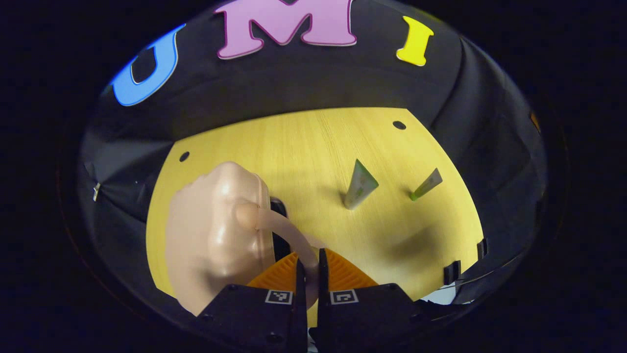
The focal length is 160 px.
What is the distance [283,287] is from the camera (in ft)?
0.244

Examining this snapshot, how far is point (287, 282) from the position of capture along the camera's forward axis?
0.081 m

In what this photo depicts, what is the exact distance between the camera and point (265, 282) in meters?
0.078
